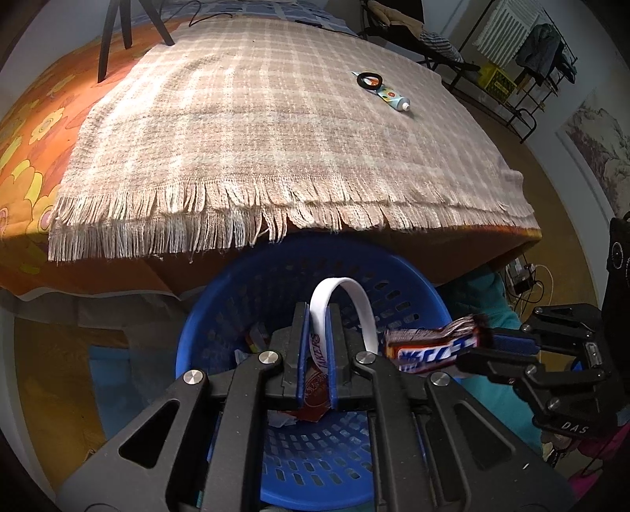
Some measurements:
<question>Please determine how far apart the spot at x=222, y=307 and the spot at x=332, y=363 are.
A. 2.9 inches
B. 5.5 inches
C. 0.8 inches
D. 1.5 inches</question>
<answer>B</answer>
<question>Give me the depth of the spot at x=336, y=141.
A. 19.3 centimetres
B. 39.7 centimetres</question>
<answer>A</answer>
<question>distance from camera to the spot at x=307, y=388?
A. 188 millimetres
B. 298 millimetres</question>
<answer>B</answer>
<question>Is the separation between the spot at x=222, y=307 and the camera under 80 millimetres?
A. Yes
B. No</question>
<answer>B</answer>
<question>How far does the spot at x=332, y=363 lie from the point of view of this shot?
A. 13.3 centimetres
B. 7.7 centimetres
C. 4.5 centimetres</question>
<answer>B</answer>
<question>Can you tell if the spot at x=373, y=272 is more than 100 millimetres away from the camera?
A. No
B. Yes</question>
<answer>B</answer>
